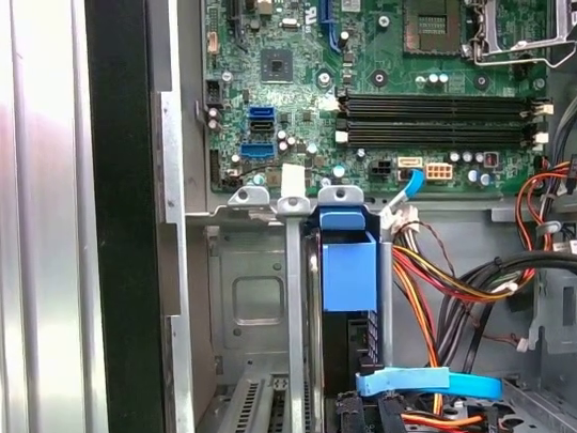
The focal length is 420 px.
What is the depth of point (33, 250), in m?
0.301
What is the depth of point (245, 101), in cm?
29.0
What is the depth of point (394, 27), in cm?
29.9
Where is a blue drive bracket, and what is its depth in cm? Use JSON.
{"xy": [431, 380], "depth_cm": 16.1}
